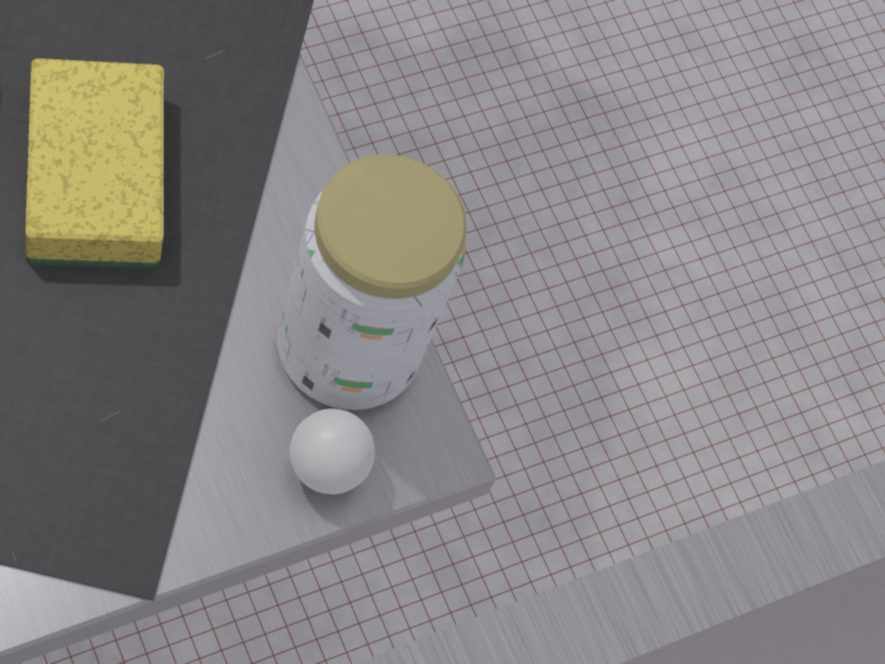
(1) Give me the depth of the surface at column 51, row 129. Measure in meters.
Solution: The range from the camera to the surface at column 51, row 129 is 1.021m.
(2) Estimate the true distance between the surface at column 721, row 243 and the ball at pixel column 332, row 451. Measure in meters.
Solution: Between the surface at column 721, row 243 and the ball at pixel column 332, row 451, the distance is 1.178m.
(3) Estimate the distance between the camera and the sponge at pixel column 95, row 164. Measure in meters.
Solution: The camera sees the sponge at pixel column 95, row 164 at a depth of 1.017m.
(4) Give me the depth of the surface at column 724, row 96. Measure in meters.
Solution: From the lens, the surface at column 724, row 96 is about 2.164m away.
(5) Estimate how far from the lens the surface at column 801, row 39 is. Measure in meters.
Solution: In camera coordinates, the surface at column 801, row 39 has a depth of 2.217m.
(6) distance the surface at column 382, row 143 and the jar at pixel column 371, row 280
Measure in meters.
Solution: The straight-line distance between the surface at column 382, row 143 and the jar at pixel column 371, row 280 is 1.174m.
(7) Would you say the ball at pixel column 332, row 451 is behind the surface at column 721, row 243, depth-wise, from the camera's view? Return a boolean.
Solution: false
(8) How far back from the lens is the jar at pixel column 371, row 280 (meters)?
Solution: From where the picture was taken, the jar at pixel column 371, row 280 is about 0.896m away.
